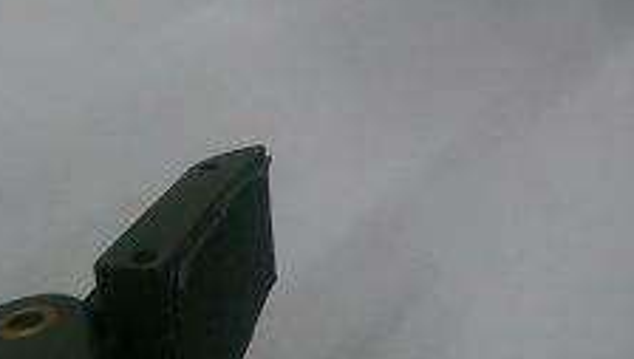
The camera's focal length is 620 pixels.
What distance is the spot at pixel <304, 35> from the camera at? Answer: 21.3cm.
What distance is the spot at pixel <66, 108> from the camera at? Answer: 19.1cm.
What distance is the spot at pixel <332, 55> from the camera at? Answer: 21.0cm.
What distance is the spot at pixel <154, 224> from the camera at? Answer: 8.0cm.
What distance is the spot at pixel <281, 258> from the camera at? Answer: 17.1cm.
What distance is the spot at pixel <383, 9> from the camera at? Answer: 22.3cm.
